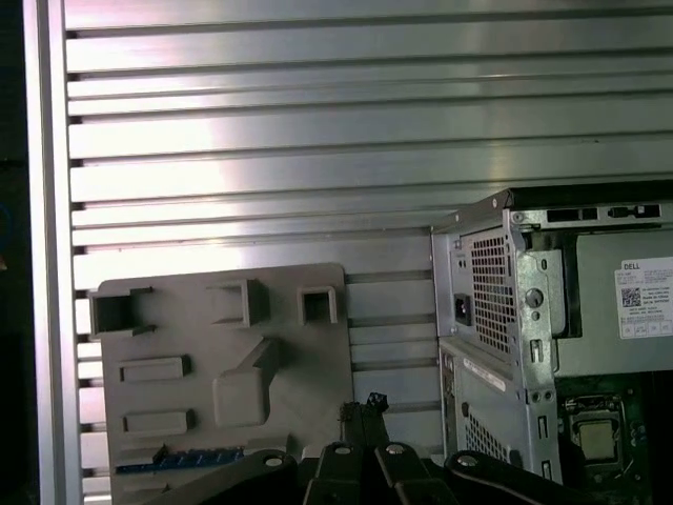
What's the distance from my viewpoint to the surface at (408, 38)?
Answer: 385 mm.
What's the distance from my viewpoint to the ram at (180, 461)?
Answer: 345 mm.
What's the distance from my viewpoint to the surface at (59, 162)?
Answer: 376 mm.
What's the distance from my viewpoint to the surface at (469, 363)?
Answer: 287 mm.
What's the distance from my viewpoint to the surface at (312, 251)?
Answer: 378 mm.
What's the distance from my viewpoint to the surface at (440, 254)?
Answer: 370 mm.
